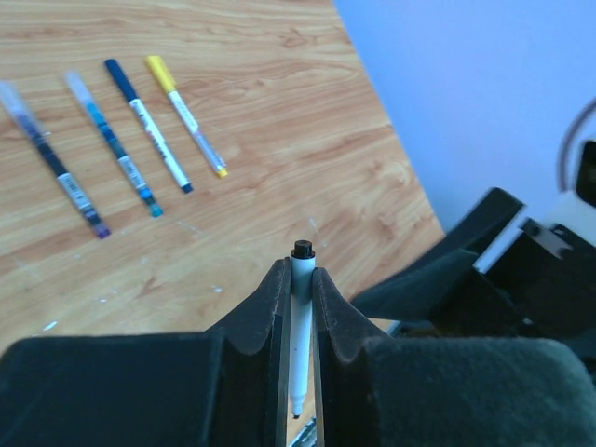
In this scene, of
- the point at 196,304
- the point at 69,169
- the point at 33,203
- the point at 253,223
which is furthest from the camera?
the point at 253,223

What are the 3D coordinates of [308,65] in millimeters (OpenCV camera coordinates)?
(7, -242, 545)

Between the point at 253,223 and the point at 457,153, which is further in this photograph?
the point at 457,153

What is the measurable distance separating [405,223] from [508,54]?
0.306 meters

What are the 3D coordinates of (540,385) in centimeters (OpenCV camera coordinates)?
(2.1, 1.4, 3.2)

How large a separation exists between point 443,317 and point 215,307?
8.15 inches

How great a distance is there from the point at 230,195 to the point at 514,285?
28.0 cm

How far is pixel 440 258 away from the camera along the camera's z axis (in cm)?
21.3

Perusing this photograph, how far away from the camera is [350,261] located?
48.8cm

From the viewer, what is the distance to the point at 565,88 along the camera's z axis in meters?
0.532

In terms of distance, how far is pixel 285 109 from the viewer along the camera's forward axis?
1.595 feet

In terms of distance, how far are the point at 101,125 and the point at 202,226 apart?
0.125m

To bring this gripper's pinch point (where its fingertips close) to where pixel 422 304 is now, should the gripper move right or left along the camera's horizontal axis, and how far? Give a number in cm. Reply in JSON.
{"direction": "right", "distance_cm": 7.6}

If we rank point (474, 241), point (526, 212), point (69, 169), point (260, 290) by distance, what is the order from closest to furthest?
point (260, 290)
point (474, 241)
point (69, 169)
point (526, 212)

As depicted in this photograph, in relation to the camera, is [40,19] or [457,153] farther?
[457,153]

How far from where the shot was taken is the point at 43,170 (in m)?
0.284

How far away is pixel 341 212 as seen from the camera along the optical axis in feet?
1.649

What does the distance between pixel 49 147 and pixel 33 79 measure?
0.209ft

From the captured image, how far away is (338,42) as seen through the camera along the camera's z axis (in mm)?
616

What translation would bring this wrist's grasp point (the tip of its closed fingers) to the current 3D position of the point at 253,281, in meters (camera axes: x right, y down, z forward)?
(-0.052, 0.039, 0.233)

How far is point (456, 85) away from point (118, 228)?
0.577m

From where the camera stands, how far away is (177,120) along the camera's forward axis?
14.76 inches

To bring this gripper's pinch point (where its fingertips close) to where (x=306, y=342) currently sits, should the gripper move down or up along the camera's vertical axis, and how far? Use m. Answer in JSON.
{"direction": "down", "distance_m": 0.030}

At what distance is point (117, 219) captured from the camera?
1.021 feet

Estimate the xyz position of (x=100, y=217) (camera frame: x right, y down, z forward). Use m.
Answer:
(-0.170, -0.008, 0.302)

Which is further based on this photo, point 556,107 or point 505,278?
point 556,107

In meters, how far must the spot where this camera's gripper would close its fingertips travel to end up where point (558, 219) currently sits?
0.164
